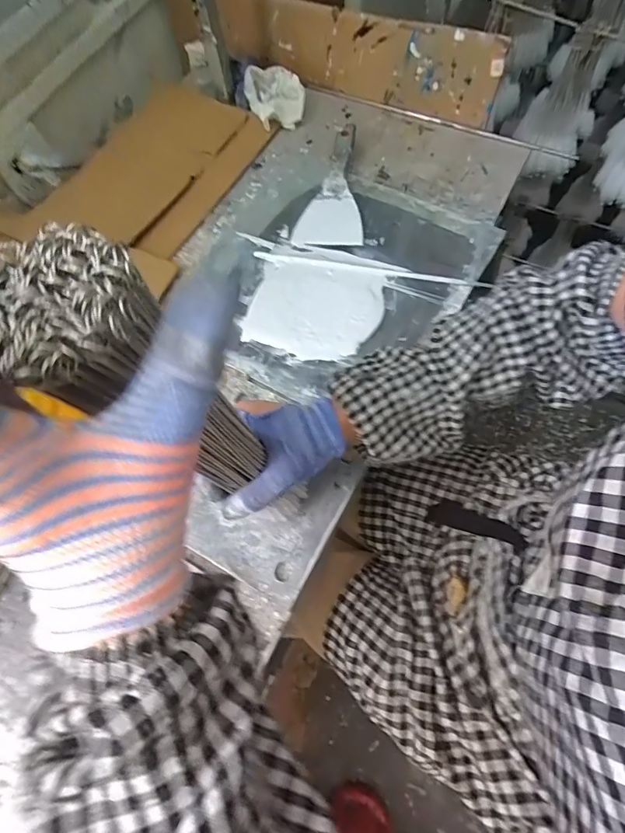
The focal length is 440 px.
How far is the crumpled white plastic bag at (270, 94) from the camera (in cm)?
69.8
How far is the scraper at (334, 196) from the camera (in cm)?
63.3
